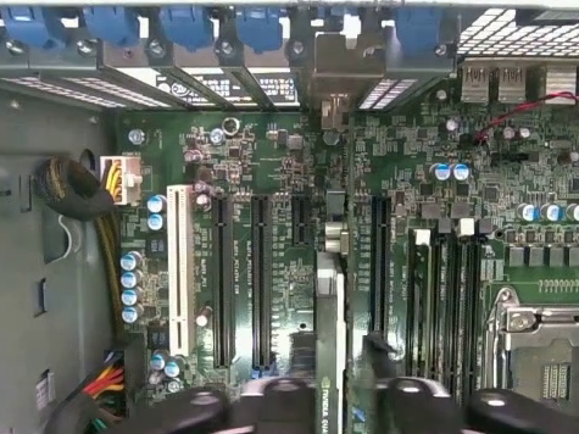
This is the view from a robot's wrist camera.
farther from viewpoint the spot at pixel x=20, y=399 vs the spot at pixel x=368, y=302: spot at pixel x=368, y=302
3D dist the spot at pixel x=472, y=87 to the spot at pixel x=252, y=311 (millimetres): 157
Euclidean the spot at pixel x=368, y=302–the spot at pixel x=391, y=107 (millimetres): 100
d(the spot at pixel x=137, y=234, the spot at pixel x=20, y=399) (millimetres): 91
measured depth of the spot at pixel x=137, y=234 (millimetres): 252
